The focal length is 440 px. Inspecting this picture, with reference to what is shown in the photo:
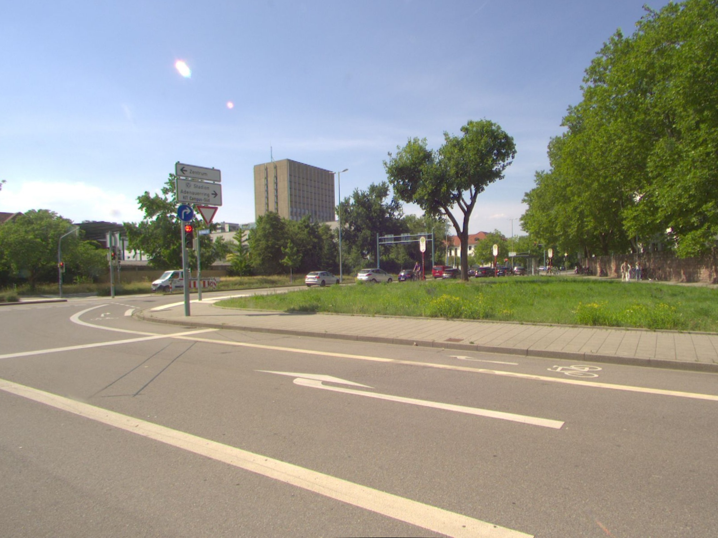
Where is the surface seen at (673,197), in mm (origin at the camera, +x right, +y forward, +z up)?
(17520, 23547, 3843)

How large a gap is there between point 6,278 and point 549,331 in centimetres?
6171

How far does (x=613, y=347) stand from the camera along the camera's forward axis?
8.12 metres

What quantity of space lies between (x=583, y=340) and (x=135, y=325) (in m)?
13.2

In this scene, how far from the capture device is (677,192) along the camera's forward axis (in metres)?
23.4

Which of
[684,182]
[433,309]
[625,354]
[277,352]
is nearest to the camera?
[625,354]

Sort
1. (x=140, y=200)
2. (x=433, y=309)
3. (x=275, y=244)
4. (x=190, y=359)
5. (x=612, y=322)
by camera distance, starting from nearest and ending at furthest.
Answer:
(x=190, y=359)
(x=612, y=322)
(x=433, y=309)
(x=140, y=200)
(x=275, y=244)

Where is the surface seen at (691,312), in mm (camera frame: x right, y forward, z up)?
(9505, 11997, -1206)

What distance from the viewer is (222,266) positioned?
78.0 m

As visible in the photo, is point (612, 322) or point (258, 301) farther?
point (258, 301)

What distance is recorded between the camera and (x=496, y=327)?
10.8m

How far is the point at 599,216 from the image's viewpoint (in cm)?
3720

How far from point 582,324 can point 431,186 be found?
18.4 m

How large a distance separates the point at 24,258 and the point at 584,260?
6560cm

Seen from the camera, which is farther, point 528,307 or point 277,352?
point 528,307

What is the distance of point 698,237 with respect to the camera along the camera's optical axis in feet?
91.3

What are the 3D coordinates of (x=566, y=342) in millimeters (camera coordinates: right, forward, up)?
(4193, 8609, -1431)

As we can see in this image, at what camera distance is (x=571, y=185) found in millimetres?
41001

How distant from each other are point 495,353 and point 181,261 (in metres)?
58.9

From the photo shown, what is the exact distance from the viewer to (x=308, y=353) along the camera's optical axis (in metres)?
8.88

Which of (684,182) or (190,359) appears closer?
(190,359)

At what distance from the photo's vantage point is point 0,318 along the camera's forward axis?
17.2m

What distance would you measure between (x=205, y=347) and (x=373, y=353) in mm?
3784
